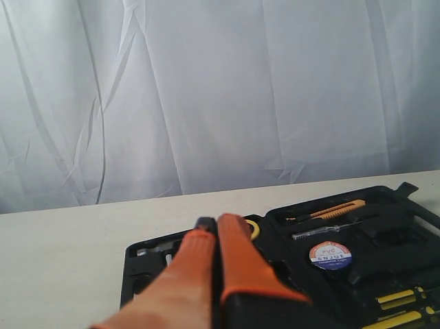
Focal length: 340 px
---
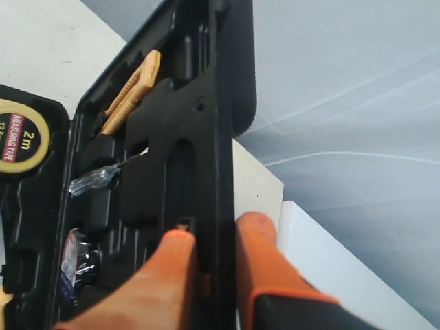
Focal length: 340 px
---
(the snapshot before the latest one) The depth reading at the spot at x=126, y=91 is 742 mm.
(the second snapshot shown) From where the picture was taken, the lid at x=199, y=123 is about 119 mm away.
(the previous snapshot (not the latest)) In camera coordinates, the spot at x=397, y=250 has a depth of 425 mm.
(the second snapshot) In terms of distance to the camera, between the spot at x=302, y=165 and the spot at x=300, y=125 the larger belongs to the spot at x=302, y=165.
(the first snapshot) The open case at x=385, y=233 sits 470 mm from the camera.
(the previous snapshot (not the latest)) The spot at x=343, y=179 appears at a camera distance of 681 mm.
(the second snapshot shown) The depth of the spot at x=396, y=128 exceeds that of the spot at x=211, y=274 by 391 mm.
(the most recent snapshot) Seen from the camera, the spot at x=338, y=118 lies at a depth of 507 mm.
